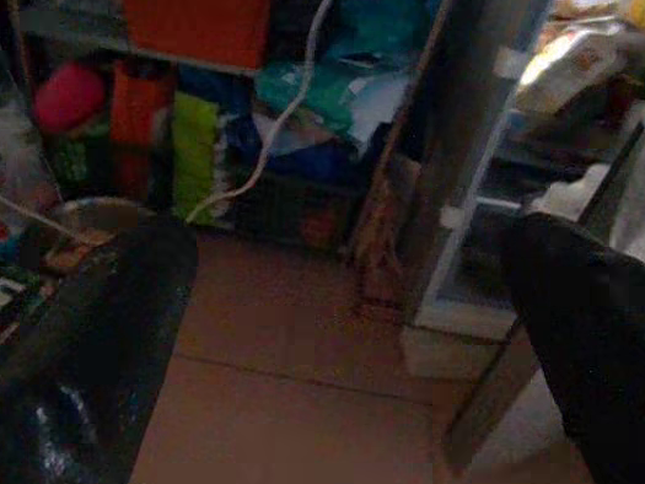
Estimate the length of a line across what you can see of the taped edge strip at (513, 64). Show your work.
Real span ≈ 4.1 cm
Edge pixels: (496, 60), (525, 68)
Span in the image = sqrt((525 - 496)^2 + (68 - 60)^2) = 30 px
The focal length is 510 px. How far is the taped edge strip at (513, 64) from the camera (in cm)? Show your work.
Depth = focal length * real span / span in the image = 510 * 4.1 / 30 = 69.7 cm
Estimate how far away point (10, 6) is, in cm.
85.8
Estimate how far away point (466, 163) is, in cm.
76.3
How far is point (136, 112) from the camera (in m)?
0.92
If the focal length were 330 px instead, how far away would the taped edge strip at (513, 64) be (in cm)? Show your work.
Depth = focal length * real span / span in the image = 330 * 4.1 / 30 = 45.1 cm
